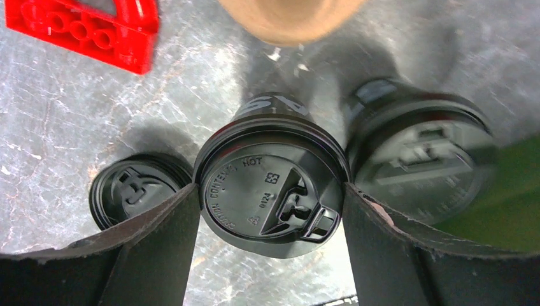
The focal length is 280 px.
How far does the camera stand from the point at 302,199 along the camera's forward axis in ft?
0.47

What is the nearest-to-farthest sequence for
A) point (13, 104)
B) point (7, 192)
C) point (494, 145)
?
point (494, 145) → point (13, 104) → point (7, 192)

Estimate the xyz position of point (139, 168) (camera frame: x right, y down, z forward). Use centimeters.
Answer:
(-12.0, 1.3, 24.4)

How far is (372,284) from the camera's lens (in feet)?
0.33

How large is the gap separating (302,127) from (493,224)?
0.19 metres

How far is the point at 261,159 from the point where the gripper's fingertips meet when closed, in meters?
0.02

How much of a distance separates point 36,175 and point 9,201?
2.46 inches

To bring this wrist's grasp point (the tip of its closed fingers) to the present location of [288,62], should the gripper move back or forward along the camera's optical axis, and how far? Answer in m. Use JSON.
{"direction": "forward", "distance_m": 0.077}

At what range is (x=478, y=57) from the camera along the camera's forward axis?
0.720 ft

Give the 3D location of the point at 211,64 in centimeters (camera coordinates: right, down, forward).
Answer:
(-5.2, -7.4, 22.9)

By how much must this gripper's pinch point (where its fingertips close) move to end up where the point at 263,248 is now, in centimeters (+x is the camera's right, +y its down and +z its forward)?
(-0.4, 3.4, 0.3)

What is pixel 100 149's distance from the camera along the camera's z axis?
27.7 centimetres

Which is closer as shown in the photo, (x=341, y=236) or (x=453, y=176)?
(x=453, y=176)

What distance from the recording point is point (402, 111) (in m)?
0.15

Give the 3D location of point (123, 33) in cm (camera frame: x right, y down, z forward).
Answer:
(-11.1, -8.9, 20.1)

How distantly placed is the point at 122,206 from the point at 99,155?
63 millimetres

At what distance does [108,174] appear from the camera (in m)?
0.24

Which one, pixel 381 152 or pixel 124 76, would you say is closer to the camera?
pixel 381 152

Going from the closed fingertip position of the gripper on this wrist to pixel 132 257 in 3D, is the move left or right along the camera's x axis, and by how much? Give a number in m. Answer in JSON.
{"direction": "left", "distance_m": 0.036}

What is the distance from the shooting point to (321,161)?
0.14 meters

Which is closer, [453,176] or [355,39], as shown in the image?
[453,176]

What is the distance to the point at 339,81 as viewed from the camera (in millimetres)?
234

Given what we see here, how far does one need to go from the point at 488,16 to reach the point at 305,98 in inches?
5.82

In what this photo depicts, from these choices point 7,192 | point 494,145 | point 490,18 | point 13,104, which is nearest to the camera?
point 494,145

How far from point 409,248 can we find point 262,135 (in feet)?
0.28

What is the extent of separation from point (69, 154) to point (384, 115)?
303mm

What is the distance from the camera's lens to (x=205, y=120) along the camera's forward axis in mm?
256
